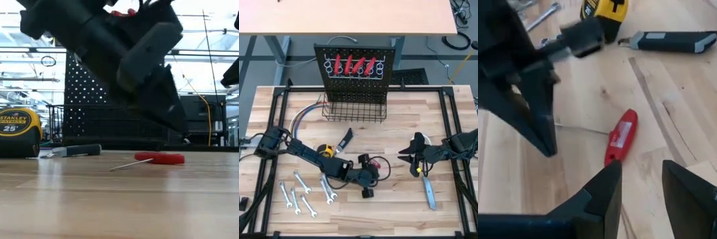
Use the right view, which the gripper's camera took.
1. How far in front of the end effector tip, along its axis, is the red-handled screwdriver at (620,136)?
Approx. 14.3 cm.
2. Could you work out how far sideways the hand has to go to line up with the red-handled screwdriver at (620,136)?
Left 1.1 cm.
